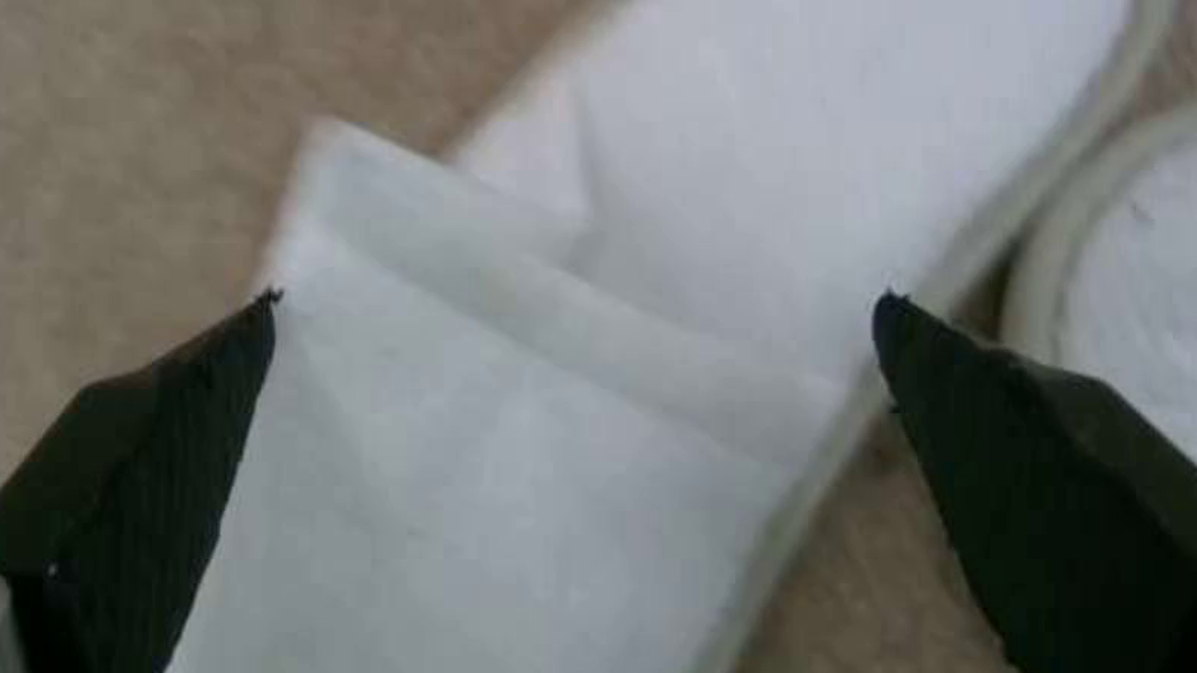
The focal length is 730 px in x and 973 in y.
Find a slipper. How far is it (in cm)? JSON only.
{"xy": [570, 394], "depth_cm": 14.9}
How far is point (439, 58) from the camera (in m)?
0.170
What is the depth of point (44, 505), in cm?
7.5
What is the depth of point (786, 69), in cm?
15.2
